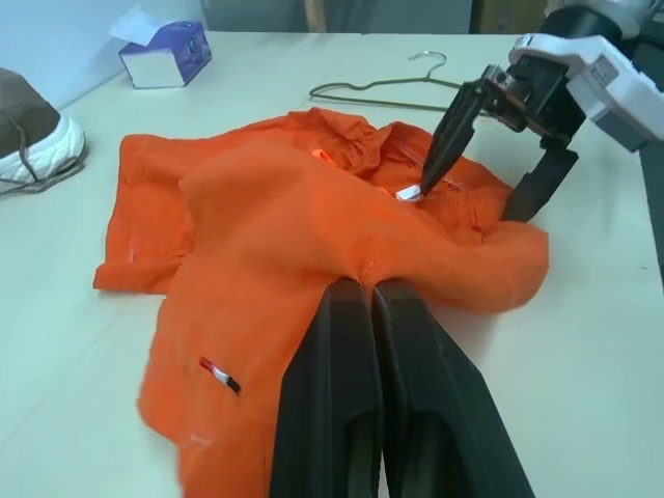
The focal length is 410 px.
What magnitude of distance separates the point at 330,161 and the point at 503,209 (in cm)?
16.6

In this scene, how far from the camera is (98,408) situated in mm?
260

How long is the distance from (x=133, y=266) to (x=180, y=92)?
40.6 cm

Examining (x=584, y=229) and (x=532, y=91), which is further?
(x=584, y=229)

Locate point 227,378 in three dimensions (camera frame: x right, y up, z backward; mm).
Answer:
(-35, -42, -135)

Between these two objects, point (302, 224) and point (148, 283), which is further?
point (148, 283)

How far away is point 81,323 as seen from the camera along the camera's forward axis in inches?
12.39

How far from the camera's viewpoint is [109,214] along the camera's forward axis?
1.363ft

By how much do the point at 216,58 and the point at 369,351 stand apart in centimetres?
77.9

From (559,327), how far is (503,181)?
0.519 feet

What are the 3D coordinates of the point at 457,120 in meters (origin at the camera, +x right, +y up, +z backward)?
(0.077, 0.081, -0.255)

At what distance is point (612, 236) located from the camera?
0.312 m

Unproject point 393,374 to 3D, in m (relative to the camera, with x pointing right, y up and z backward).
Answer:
(0.009, -0.020, -0.064)

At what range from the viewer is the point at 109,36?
2.244ft

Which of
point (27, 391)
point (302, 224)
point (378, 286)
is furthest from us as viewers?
point (27, 391)

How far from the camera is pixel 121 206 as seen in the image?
39.9 cm

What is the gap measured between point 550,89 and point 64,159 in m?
0.506

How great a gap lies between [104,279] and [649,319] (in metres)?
0.391

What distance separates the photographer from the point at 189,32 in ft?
2.137

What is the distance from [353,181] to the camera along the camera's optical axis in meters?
0.141

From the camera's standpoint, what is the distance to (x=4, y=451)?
0.246 meters

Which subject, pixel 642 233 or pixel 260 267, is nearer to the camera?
pixel 260 267

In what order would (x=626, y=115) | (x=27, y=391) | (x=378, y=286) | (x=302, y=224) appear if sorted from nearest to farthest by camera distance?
(x=378, y=286)
(x=302, y=224)
(x=626, y=115)
(x=27, y=391)
